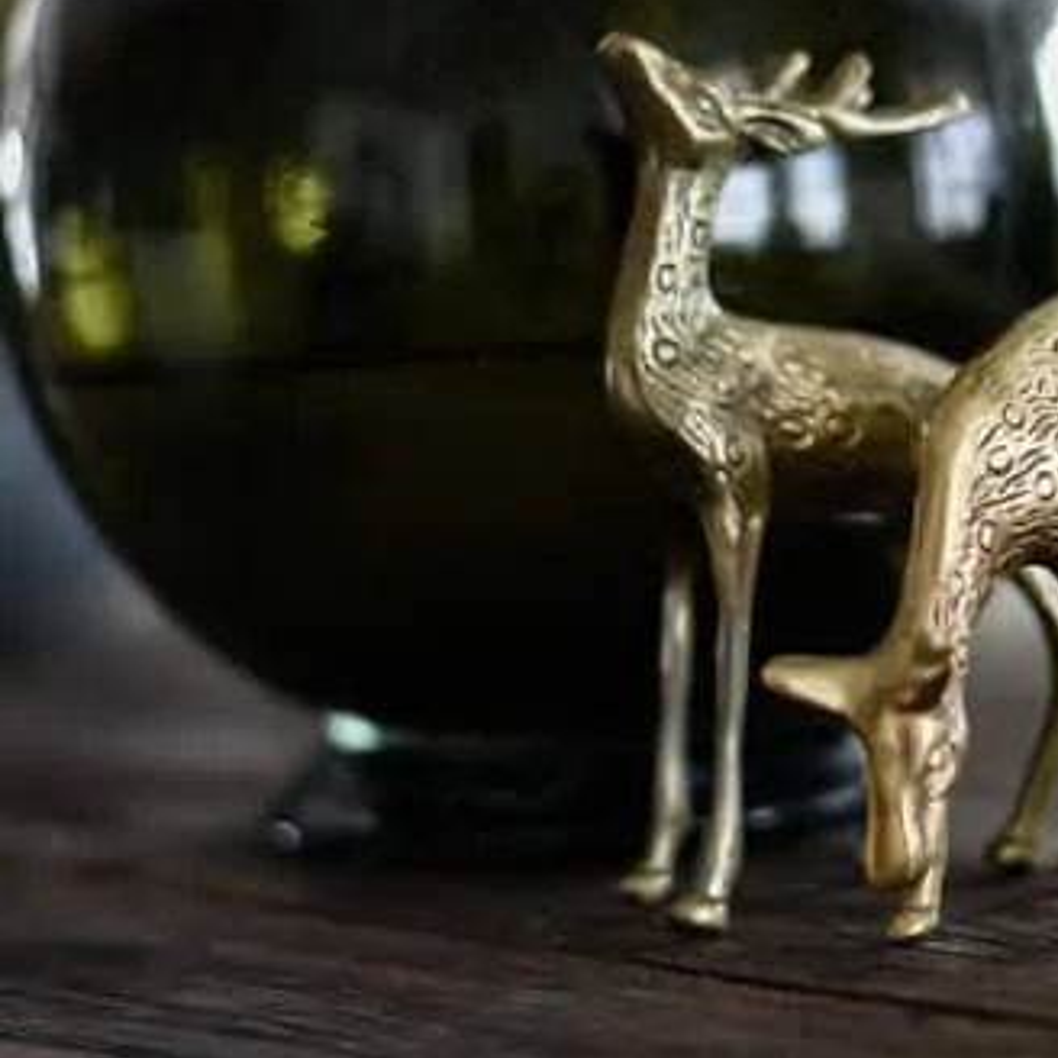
Q: Can you tell how far the brass deer figurine at x=749, y=404 is from the camera?
A: 112.6 centimetres
B: 40.7 centimetres
C: 67.7 centimetres
D: 24.5 centimetres
A: C: 67.7 centimetres
Q: Can you tell how far the spot at x=614, y=637 is from the camera?
A: 143.3 centimetres
B: 72.3 centimetres
A: B: 72.3 centimetres
Q: Can you tell how far the spot at x=475, y=40 is from the camera?
A: 120.9 centimetres
B: 71.0 centimetres
A: B: 71.0 centimetres
Q: Can you tell how far the spot at x=472, y=91 is from the camera?
A: 39.2 centimetres
B: 12.0 centimetres
C: 70.8 centimetres
D: 21.7 centimetres
A: C: 70.8 centimetres
